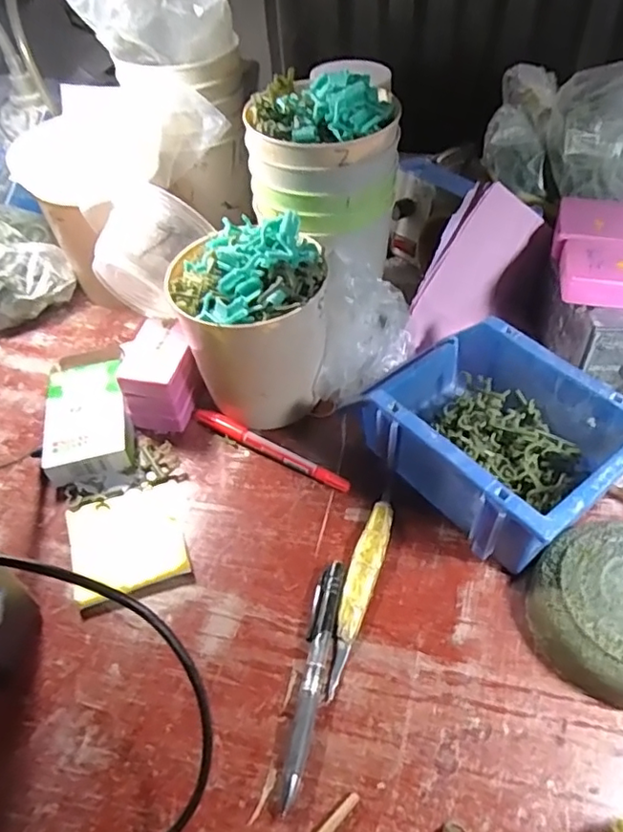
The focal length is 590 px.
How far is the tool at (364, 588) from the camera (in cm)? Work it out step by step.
Edge pixels: (391, 506), (327, 702)
Actual span parallel to the image plane ≈ 13.3 cm
Span in pixels = √((391 - 327)² + (702 - 506)²) = 206 px
Distance = focal length · actual span / span in pixels = 590 · 13.3 / 206 = 38.1 cm
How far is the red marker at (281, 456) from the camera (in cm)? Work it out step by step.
Edge pixels: (196, 411), (348, 490)
Actual span parallel to the image plane ≈ 13.3 cm
Span in pixels = √((348 - 196)² + (490 - 411)²) = 171 px
Distance = focal length · actual span / span in pixels = 590 · 13.3 / 171 = 45.9 cm
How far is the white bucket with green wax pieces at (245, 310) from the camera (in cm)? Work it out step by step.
Edge pixels: (248, 221), (249, 429)
Actual span parallel to the image plane ≈ 15.5 cm
Span in pixels = √((249 - 248)² + (429 - 221)²) = 208 px
Distance = focal length · actual span / span in pixels = 590 · 15.5 / 208 = 44.0 cm
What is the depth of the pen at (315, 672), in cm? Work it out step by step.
Edge pixels: (334, 562), (285, 814)
Actual span parallel to the image plane ≈ 15.2 cm
Span in pixels = √((334 - 285)² + (814 - 562)²) = 257 px
Distance = focal length · actual span / span in pixels = 590 · 15.2 / 257 = 34.9 cm
